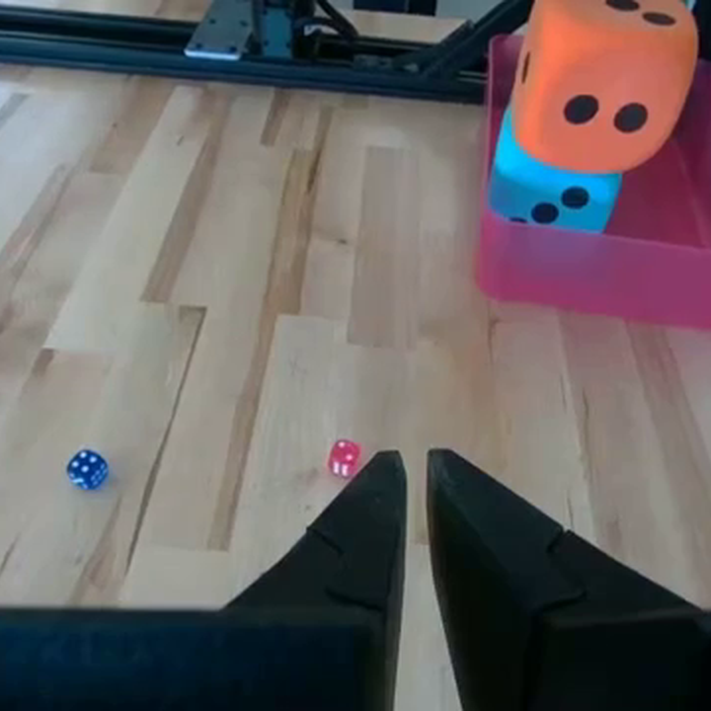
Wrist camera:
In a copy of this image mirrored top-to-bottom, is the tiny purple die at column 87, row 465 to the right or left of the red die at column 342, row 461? Left.
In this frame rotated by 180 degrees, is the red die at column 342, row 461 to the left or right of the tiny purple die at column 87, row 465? Left.
